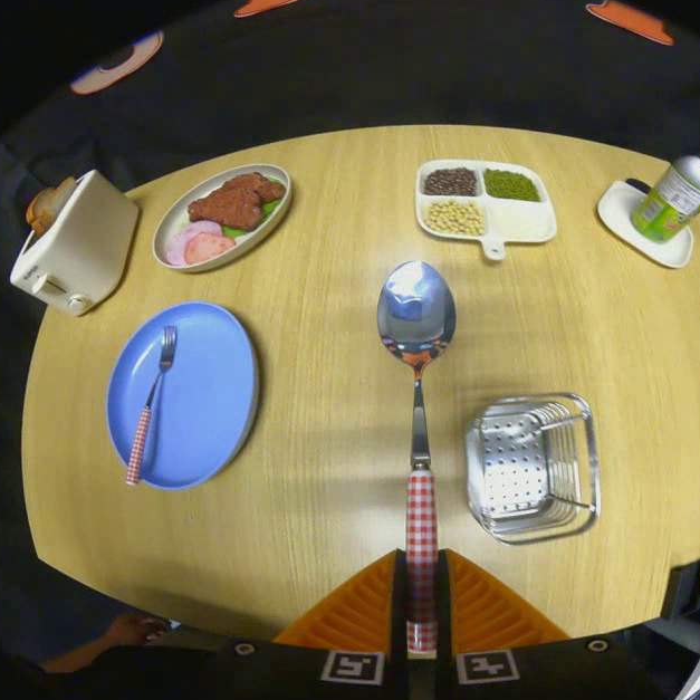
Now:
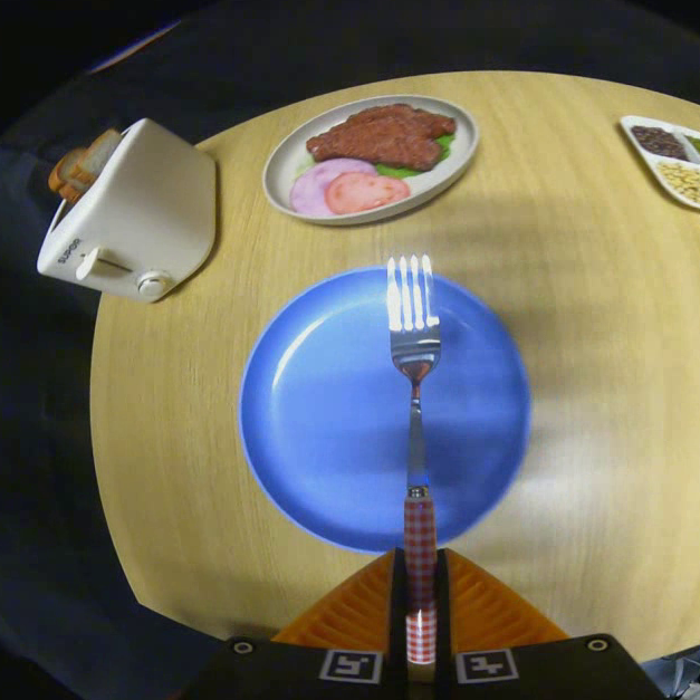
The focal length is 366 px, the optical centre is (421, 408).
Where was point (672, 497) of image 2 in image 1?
[389, 474]
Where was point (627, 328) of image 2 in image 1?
[351, 338]
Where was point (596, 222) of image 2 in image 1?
[352, 261]
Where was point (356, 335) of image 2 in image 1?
[179, 346]
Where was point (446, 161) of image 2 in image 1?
[265, 222]
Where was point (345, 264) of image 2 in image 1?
[186, 299]
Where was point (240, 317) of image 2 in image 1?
[125, 332]
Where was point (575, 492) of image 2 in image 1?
[301, 461]
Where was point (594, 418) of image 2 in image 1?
[316, 404]
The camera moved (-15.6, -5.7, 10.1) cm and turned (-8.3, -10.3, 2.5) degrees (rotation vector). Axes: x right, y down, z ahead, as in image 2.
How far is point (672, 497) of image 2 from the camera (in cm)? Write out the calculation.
Same point in image 1: (389, 474)
Lens distortion: too large to triangulate
Depth ≈ 21.9 cm
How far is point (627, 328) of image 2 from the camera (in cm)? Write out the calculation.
Same point in image 1: (351, 338)
Lens distortion: too large to triangulate
Depth ≈ 22.4 cm
